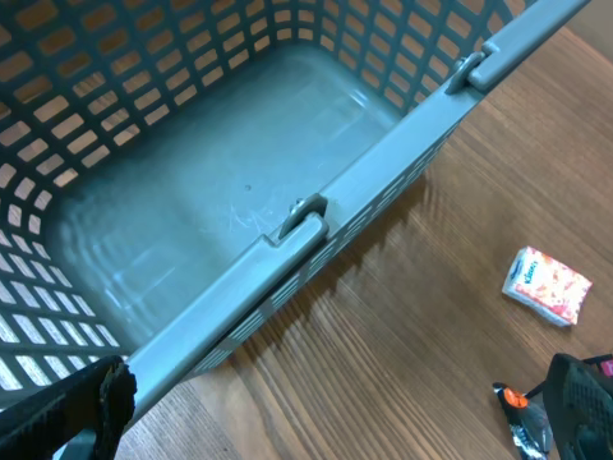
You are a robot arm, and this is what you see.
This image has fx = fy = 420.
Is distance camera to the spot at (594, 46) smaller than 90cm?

yes

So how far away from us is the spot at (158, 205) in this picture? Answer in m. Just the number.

0.425

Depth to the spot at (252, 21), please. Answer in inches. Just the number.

17.2

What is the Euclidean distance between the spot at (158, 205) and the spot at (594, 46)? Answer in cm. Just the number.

59.8

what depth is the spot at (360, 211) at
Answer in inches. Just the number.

6.1

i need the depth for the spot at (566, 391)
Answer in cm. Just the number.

8.1

